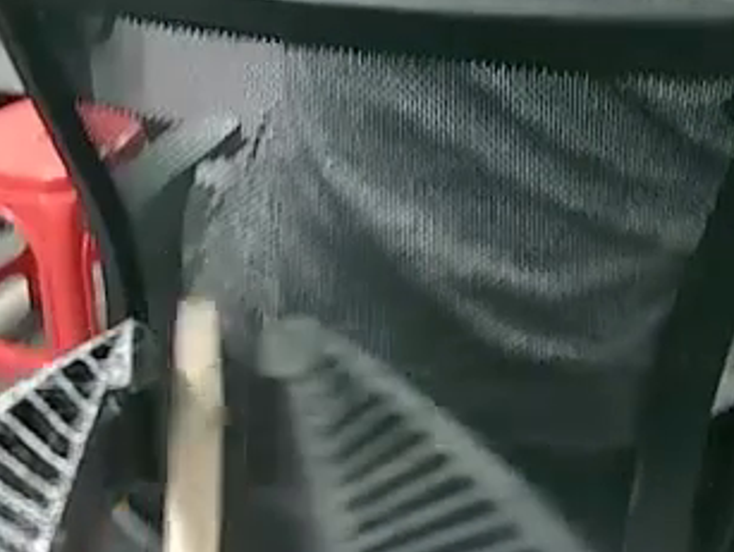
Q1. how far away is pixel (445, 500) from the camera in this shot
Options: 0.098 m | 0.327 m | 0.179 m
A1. 0.098 m

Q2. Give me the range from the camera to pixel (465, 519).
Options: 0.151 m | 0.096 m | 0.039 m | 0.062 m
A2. 0.096 m

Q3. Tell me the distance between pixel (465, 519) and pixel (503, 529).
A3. 0.003 m

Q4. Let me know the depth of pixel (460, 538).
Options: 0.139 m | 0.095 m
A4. 0.095 m

